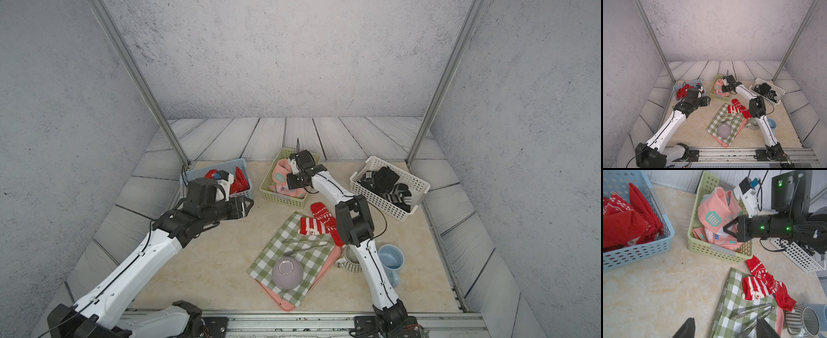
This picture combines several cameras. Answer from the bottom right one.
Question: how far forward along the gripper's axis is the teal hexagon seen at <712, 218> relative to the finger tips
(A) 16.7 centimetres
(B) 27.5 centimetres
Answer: B

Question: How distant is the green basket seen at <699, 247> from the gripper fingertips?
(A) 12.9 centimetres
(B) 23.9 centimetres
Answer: B

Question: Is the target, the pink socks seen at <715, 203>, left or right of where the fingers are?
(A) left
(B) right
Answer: A

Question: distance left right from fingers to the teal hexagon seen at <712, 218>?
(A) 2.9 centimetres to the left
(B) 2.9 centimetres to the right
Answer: A

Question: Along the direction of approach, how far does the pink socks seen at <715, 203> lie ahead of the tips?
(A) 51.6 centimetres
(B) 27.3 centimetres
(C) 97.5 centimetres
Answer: B

